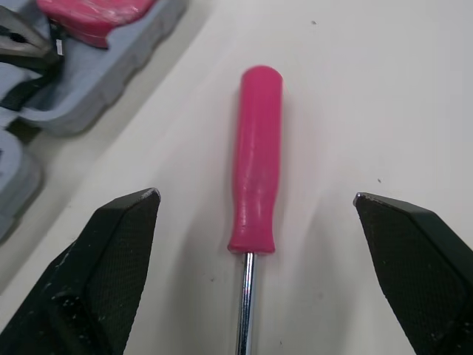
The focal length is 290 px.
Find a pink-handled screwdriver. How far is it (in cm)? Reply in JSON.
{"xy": [255, 169], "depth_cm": 11.6}
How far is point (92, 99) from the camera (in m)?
0.122
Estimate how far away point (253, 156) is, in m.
0.118
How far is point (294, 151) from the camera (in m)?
0.138
